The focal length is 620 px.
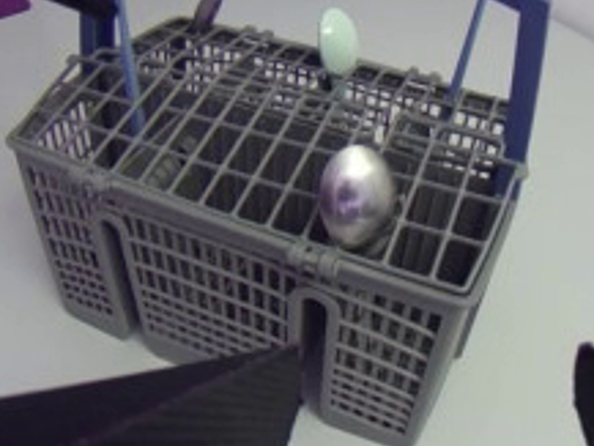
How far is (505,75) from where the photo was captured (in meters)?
0.583

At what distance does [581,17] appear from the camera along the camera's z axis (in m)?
0.689

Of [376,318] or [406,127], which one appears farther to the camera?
[406,127]

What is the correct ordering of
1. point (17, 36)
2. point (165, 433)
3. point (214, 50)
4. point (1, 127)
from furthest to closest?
point (17, 36)
point (1, 127)
point (214, 50)
point (165, 433)

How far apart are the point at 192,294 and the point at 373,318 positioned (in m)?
0.085

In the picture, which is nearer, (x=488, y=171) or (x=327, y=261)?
(x=327, y=261)

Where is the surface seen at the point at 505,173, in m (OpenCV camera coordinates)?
(0.083, -0.020, 0.240)

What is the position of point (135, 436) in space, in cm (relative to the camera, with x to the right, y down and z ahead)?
(-1.9, 2.3, 6.5)

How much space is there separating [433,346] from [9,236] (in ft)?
0.973

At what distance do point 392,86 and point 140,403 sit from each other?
0.268 m

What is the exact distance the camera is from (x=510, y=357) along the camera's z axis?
332 millimetres

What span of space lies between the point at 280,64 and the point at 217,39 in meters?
0.046

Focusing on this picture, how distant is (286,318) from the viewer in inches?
10.17

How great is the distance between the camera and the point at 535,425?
11.74 inches

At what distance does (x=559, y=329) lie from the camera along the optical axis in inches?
13.68

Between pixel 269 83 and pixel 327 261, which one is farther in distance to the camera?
pixel 269 83

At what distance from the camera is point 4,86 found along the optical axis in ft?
1.734

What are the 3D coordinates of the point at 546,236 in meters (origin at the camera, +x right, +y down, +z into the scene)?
(0.172, 0.010, 0.409)

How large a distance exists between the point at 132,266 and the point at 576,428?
23.9 cm

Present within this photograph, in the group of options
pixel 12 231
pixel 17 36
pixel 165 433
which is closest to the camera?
pixel 165 433

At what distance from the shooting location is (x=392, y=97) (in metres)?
0.303

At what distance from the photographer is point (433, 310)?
214mm

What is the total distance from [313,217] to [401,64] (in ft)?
1.305
